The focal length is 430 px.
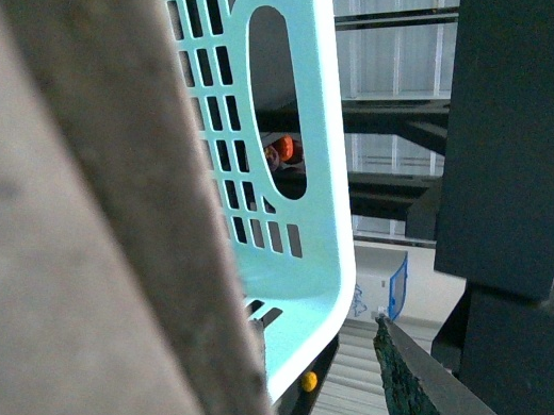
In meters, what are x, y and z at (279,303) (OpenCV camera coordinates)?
(0.002, 0.062, 0.272)

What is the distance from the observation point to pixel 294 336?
23.9 cm

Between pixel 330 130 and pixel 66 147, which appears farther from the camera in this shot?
pixel 330 130

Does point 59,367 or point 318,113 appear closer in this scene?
point 59,367

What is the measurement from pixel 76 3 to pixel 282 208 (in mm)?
214

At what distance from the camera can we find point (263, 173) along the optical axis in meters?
0.266

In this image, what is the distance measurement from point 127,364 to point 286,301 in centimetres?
22.0

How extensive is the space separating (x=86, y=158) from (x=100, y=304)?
20mm

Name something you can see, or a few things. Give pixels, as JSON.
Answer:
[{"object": "basket", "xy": [283, 130]}]

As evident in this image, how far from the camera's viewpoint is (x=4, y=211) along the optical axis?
51mm

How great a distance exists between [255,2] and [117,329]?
0.204 m

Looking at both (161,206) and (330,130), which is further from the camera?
(330,130)

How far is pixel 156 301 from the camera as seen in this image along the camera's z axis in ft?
0.209

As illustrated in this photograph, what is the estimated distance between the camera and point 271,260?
29.1 cm

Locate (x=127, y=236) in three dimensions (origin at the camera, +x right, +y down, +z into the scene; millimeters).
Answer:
(-21, 4, 61)

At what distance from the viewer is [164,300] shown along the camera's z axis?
0.212ft

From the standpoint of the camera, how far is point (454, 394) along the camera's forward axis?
70 mm

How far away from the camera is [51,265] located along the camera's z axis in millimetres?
54
